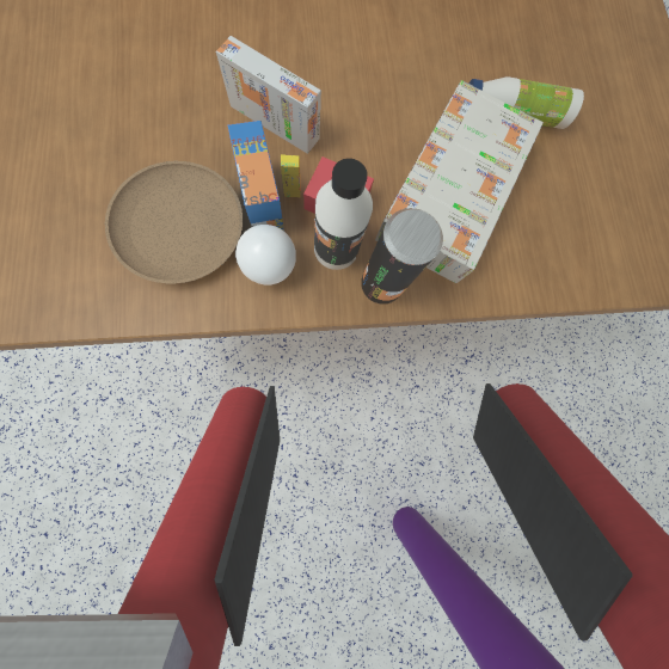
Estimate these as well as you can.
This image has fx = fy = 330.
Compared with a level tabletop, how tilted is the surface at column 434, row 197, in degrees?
0°
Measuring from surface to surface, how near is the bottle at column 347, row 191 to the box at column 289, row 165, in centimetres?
5.5 cm
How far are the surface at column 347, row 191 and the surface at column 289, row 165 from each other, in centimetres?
13.0 cm
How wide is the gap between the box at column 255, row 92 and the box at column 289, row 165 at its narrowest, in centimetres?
5.1 cm
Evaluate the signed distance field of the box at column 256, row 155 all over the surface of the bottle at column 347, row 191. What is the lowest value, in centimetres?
4.0 cm
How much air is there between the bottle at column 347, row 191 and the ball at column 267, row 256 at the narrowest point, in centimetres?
2.5 cm
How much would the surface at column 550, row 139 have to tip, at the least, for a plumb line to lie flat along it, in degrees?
90°
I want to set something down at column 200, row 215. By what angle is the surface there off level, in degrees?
0°
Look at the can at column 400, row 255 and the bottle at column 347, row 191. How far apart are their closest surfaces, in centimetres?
1.9 cm
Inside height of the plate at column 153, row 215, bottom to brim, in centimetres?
1.4 cm
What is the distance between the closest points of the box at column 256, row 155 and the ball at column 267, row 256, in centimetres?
0.6 cm
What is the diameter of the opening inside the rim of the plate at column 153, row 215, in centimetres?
15.0 cm
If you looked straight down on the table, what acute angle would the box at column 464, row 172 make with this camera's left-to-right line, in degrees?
62°
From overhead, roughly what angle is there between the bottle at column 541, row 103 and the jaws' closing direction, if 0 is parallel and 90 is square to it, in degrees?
7°
